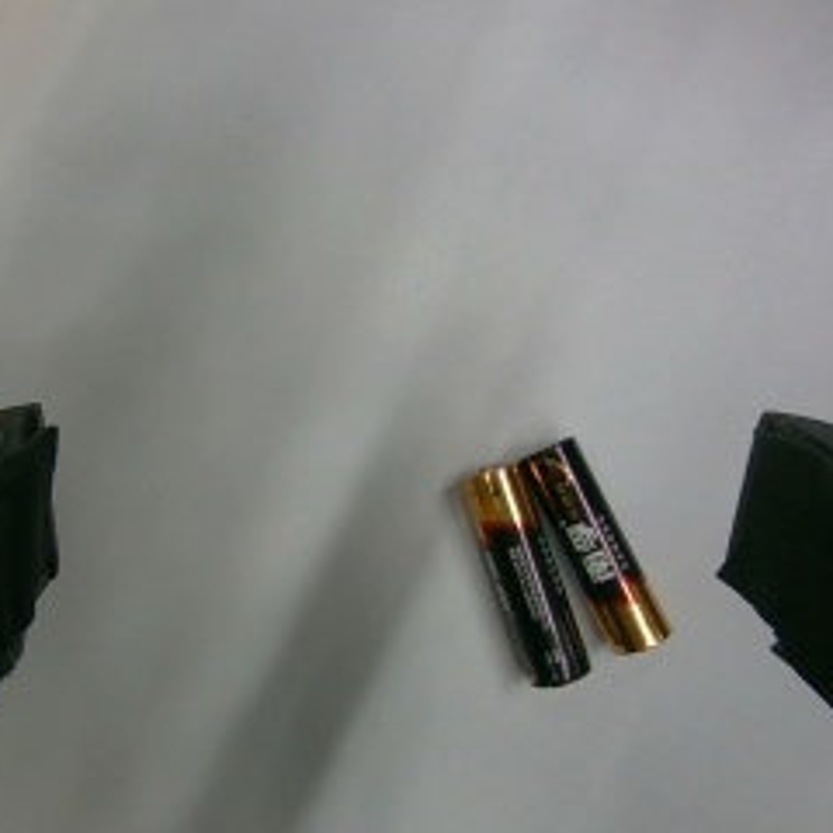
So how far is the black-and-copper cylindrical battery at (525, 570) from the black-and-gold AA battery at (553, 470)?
0.02m.

